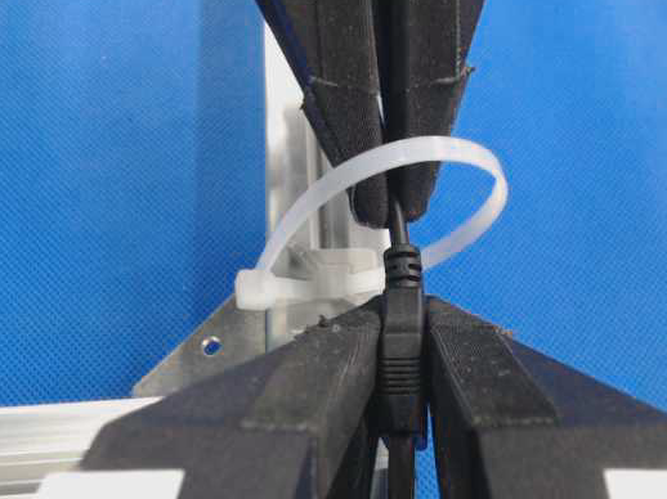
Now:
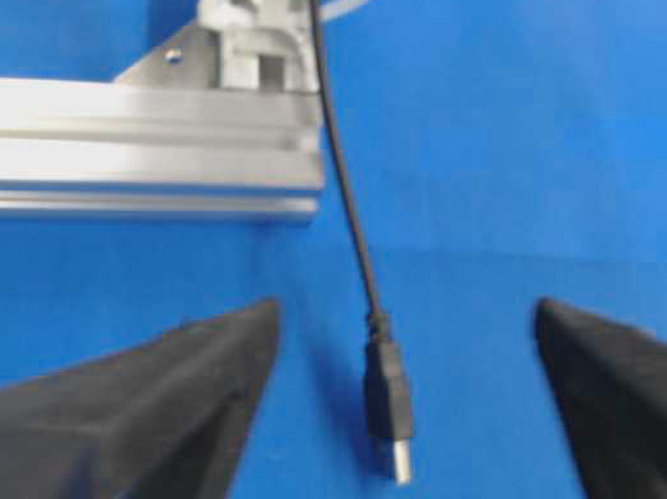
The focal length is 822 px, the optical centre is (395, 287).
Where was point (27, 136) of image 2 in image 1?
[24, 484]
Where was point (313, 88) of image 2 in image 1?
hidden
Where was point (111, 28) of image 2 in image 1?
[145, 295]
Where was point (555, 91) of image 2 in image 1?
out of view
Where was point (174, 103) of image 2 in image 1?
hidden
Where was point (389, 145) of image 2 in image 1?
hidden
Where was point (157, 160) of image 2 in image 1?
hidden
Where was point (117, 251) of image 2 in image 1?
out of view
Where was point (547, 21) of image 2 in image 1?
out of view
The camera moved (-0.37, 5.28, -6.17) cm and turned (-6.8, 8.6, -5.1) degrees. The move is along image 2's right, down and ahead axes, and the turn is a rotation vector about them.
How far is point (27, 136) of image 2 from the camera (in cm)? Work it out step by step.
Same point in image 1: (24, 484)
Lens distortion: small
Corrected for the turn = (24, 484) rotated by (6.8, -8.6, 5.1) degrees = (-140, 354)
Shift in y = 354 - 136 = 218 px
Pixels from centre = 354 - 287 = 67 px
Depth = (focal length · move down - pixels from centre · move ahead) / shift = (822 · 5.28 - 67 · (-6.17)) / 218 = (4340.16 - (-413.39)) / 218 = 4753.55 / 218 = 21.8 cm
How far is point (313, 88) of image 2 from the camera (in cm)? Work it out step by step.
Same point in image 1: hidden, so can't triangulate
Depth by eye ≈ 23.5 cm
